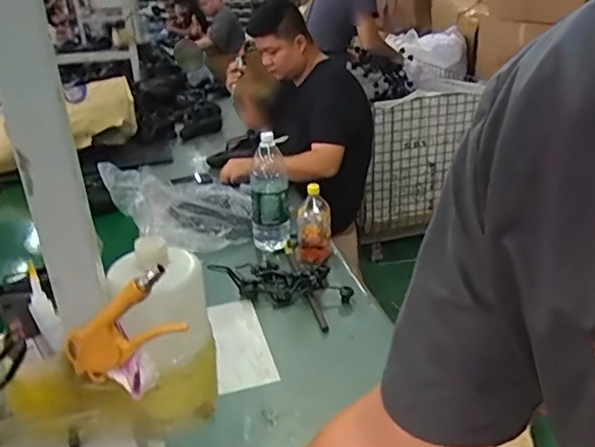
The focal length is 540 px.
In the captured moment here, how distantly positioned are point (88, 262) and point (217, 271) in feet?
2.373

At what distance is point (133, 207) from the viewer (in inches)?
60.87

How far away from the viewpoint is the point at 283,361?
1.077 m

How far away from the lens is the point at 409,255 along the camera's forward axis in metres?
2.651

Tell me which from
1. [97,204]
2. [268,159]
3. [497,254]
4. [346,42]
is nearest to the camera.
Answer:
[497,254]

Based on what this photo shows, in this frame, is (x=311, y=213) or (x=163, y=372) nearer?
(x=163, y=372)

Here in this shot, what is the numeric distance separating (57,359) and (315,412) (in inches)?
21.08

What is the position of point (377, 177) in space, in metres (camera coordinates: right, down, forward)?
(0.372, -0.215, 2.502)

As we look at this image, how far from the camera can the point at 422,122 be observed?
2.487 meters

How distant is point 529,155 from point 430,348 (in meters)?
0.133

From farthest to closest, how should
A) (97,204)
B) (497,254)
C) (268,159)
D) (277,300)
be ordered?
(97,204), (268,159), (277,300), (497,254)

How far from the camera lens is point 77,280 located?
1.711ft

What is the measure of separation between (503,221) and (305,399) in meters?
0.756

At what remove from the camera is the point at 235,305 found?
123.9cm

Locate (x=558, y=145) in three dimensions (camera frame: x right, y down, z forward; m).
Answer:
(0.125, -0.037, 0.255)

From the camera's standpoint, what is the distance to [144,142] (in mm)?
2350

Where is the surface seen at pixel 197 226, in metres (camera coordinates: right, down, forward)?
(-0.278, 0.008, 1.506)

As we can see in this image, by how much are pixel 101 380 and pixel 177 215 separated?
3.282 ft

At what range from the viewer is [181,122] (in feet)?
8.415

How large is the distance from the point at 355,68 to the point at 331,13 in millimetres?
471

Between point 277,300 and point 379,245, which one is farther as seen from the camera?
point 379,245

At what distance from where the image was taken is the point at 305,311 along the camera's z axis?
1.209m
